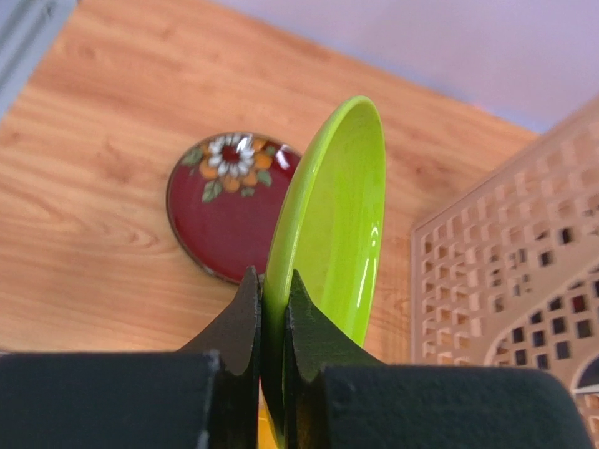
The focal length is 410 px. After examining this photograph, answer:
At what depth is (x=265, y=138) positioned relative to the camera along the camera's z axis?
408 mm

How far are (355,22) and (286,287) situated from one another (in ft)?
1.625

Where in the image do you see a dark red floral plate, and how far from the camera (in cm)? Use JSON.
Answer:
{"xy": [226, 201], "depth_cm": 37.3}

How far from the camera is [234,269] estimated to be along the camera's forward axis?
0.344 meters

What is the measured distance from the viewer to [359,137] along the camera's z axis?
18.8 centimetres

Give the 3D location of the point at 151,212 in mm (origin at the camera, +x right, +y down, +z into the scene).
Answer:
(-131, -10, 350)

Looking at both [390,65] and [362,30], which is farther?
[390,65]

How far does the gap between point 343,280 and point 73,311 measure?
21.2cm

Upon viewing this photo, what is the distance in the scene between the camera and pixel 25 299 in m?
0.286

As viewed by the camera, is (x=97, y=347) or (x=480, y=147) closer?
(x=97, y=347)

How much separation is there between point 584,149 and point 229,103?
31.9cm

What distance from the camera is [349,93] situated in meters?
0.512

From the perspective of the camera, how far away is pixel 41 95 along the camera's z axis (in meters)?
0.359

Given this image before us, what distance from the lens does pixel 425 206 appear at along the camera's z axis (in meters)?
0.474

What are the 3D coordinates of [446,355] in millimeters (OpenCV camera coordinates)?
(122, 109, 343)

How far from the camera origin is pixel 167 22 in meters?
0.455

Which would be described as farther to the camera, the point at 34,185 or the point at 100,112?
the point at 100,112

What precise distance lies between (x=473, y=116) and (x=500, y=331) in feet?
1.262
